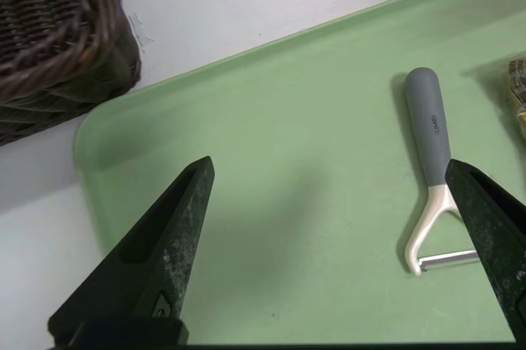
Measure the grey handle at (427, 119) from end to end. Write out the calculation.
Real size ≈ 8.4 cm
Opposite edges: (418, 68), (440, 184)
Size in pixels = sqrt((440 - 418)^2 + (184 - 68)^2) = 118 px
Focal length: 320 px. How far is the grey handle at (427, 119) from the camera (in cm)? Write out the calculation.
Distance = focal length * real size / size in pixels = 320 * 8.4 / 118 = 22.8 cm
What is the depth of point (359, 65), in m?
0.245
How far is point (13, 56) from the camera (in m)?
0.134
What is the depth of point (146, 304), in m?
0.067
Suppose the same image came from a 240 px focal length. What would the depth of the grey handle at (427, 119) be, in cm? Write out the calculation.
Distance = focal length * real size / size in pixels = 240 * 8.4 / 118 = 17.1 cm
